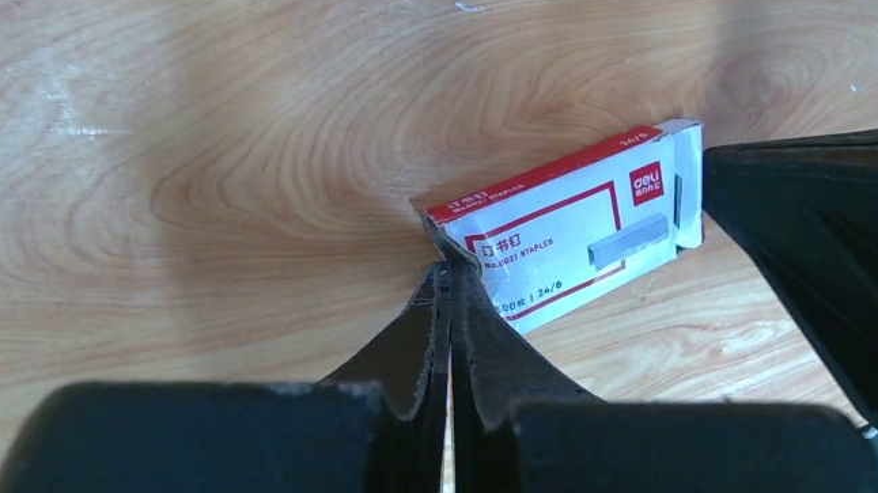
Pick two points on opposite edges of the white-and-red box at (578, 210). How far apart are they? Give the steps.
Physical size ≈ 3.8 cm
Opposite edges: (558, 159), (609, 290)
Apparent size = √((609 - 558)² + (290 - 159)²) = 141 px
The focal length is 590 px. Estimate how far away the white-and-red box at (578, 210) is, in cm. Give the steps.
Distance from the camera = focal length · physical size / apparent size = 590 · 3.8 / 141 = 15.9 cm
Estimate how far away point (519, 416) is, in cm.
3.4
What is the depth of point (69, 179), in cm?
11.3
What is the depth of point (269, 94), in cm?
12.3
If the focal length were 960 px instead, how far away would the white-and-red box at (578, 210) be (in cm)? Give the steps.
Distance from the camera = focal length · physical size / apparent size = 960 · 3.8 / 141 = 25.9 cm
